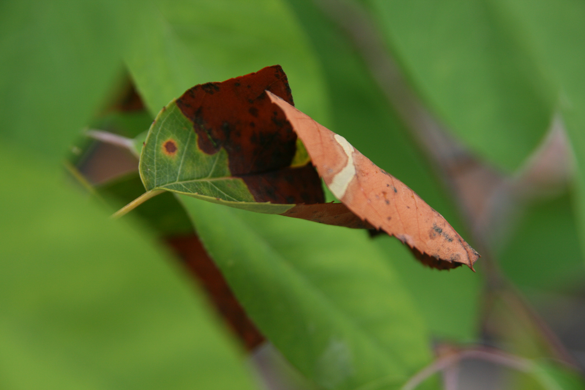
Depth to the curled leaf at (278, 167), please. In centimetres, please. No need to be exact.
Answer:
About 11 cm from the camera.
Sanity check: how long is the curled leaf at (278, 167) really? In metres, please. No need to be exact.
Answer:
Probably 0.05 m.
